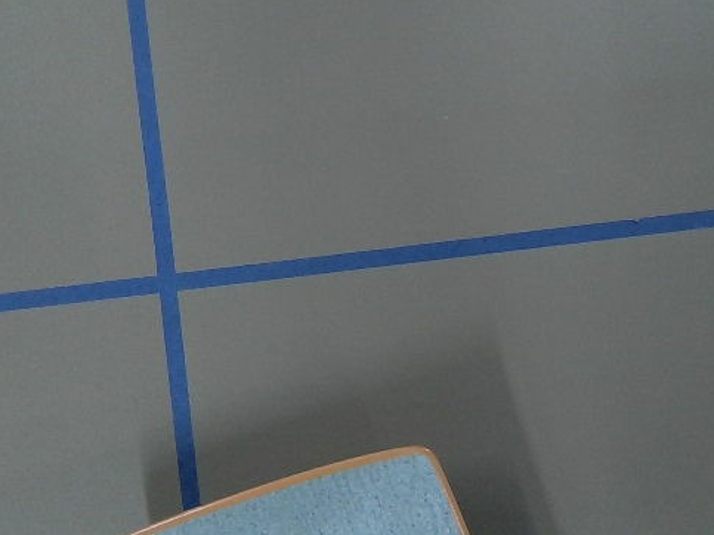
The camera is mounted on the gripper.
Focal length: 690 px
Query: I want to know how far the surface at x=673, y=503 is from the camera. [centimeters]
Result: ~38.9 centimeters
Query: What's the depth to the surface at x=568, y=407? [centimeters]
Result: ~39.1 centimeters
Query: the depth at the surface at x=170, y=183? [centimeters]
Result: ~39.6 centimeters
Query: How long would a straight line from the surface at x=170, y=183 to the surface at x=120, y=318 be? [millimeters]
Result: ~81 millimeters
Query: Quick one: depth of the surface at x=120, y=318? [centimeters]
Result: ~39.6 centimeters
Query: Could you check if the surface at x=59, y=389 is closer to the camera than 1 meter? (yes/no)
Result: yes
